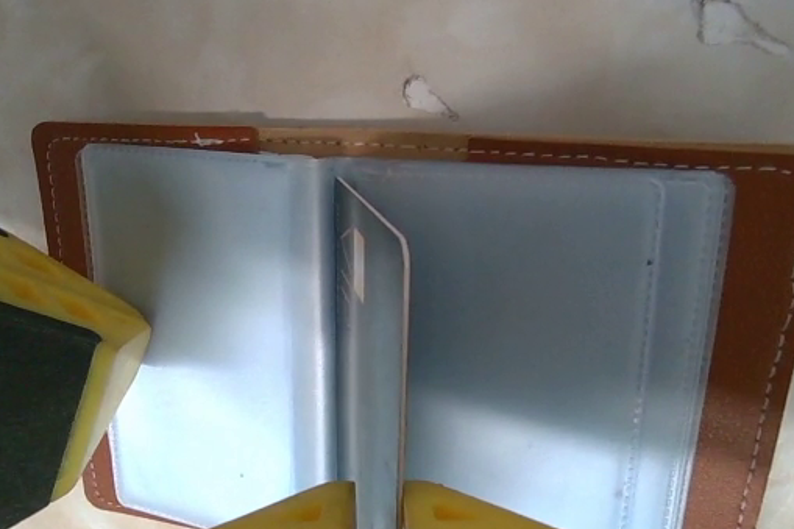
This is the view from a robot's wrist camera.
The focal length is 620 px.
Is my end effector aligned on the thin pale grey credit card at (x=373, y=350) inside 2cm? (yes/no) Yes.
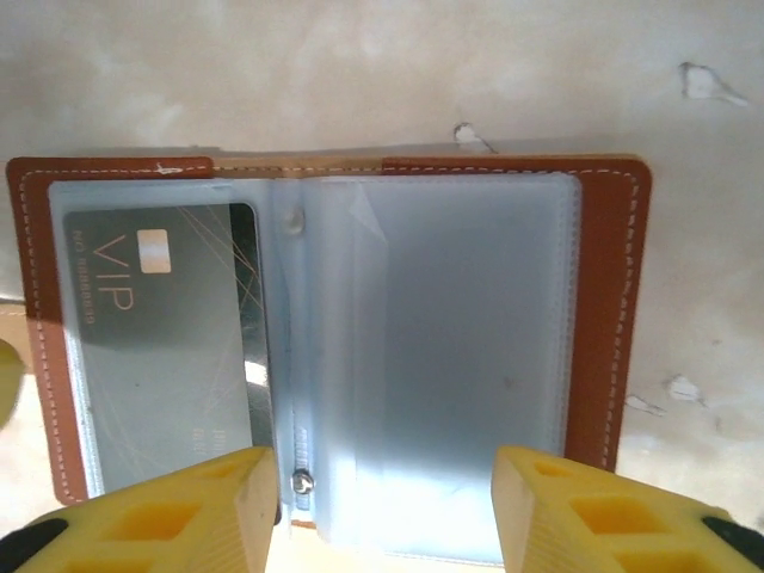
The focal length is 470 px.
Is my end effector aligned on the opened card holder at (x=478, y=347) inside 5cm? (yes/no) Yes.
